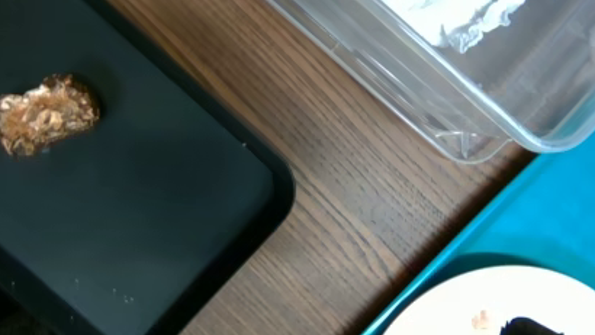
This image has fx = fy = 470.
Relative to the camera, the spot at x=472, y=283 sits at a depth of 298 millimeters.
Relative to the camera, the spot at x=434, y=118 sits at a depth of 303 millimeters.
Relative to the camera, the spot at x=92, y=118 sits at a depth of 265 millimeters.
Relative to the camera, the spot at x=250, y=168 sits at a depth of 294 millimeters.
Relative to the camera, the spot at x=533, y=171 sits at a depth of 312 millimeters.
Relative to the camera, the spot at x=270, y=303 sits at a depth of 300 millimeters.
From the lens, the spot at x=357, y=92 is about 303 millimeters away.
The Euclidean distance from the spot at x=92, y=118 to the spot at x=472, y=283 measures 250 millimeters.
